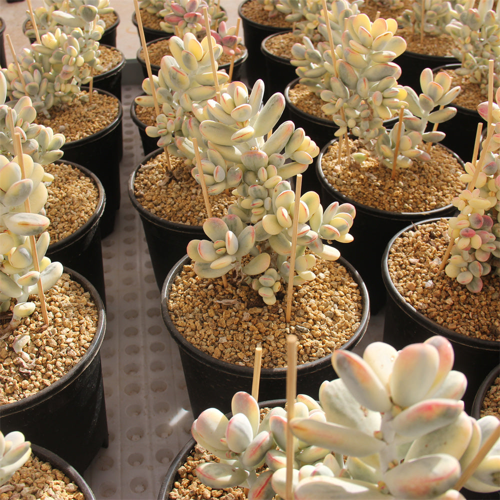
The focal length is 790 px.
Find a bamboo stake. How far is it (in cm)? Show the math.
Location: (31, 238)
Endpoints: (10, 109), (48, 325)
Span in pixels = sqrt((48 - 10)**2 + (325 - 109)**2) = 219 px
Actual span ~ 13.8 cm
Distance from the camera = focal length * actual span / span in pixels = 790 * 13.8 / 219 = 49.8 cm
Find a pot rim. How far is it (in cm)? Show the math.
Location: (249, 370)
Endpoints: (168, 329), (366, 328)
Span in pixels = sqrt((366 - 168)**2 + (329 - 328)**2) = 198 px
Actual span ~ 13.3 cm
Distance from the camera = focal length * actual span / span in pixels = 790 * 13.3 / 198 = 53.1 cm
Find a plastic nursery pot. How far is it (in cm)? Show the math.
Location: (235, 377)
Endpoints: (182, 368), (358, 342)
Span in pixels = sqrt((358 - 182)**2 + (368 - 342)**2) = 178 px
Actual span ~ 11.9 cm
Distance from the camera = focal length * actual span / span in pixels = 790 * 11.9 / 178 = 52.8 cm
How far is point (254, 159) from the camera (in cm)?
49.8
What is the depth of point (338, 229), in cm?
50.5
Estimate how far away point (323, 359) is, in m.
0.509
